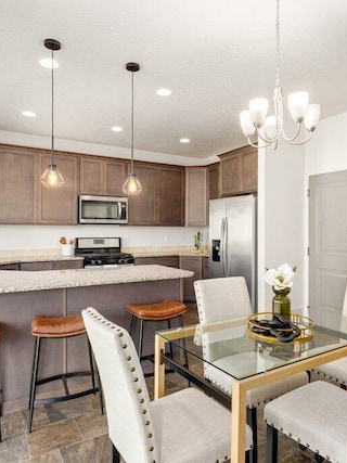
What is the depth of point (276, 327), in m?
1.83
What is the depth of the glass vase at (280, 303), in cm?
191.0
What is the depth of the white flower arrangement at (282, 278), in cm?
184.7
